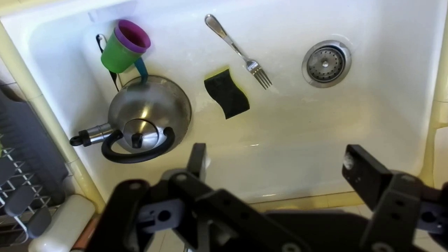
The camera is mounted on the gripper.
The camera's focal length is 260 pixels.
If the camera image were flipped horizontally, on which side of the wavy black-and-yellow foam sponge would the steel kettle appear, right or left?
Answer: right
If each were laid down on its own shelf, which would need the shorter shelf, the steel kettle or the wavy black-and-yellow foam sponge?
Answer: the wavy black-and-yellow foam sponge
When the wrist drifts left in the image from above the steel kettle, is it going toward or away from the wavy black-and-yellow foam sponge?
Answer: away from
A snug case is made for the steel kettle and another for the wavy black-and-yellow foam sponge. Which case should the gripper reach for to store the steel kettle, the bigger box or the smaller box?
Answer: the bigger box
